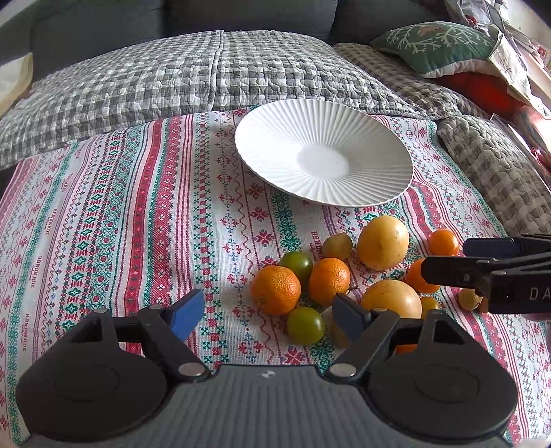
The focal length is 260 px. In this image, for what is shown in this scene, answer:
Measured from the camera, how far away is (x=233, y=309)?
0.629 feet

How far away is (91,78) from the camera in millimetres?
343

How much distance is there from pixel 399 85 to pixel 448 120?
0.502 ft

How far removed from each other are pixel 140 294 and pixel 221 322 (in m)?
0.07

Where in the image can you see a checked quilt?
[172,79]

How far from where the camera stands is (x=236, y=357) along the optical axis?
17.2cm

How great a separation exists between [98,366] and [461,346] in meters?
0.11

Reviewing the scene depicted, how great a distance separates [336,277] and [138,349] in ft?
0.54

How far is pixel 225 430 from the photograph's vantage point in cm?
4.1

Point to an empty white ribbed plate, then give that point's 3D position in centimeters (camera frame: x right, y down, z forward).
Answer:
(324,155), at (7.2, -10.2, 31.1)

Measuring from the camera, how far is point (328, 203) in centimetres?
21.5

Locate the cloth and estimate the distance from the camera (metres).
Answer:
(138,214), 0.241 metres

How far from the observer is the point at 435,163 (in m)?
0.33

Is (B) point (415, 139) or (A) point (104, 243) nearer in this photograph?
(A) point (104, 243)

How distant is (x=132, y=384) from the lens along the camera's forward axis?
0.163 ft

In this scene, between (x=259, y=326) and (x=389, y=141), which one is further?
(x=389, y=141)

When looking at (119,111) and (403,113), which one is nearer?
(119,111)

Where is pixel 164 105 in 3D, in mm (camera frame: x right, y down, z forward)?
(-159, -199, 335)

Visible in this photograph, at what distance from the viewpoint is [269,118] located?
309mm

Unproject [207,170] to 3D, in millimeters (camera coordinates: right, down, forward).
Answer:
(-68, -75, 279)

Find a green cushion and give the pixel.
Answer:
(437,45)
